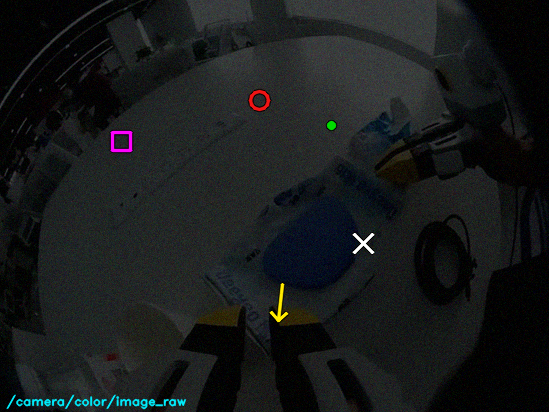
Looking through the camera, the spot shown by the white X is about 8 inches away.
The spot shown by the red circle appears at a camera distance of 14 inches.
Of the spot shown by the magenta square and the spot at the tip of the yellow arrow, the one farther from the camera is the spot shown by the magenta square.
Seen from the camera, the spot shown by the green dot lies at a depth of 12 inches.
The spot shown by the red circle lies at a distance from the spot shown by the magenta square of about 19 inches.
